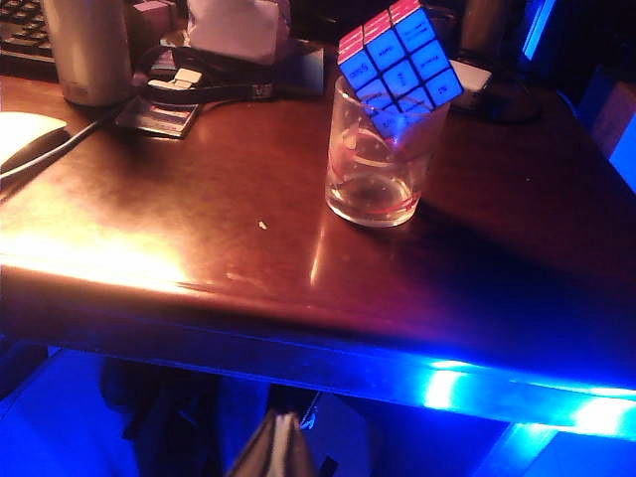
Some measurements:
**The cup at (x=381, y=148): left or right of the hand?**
Right.

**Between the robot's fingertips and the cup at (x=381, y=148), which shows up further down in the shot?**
The robot's fingertips.

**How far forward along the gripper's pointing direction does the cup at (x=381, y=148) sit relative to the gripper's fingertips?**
22.7 centimetres.

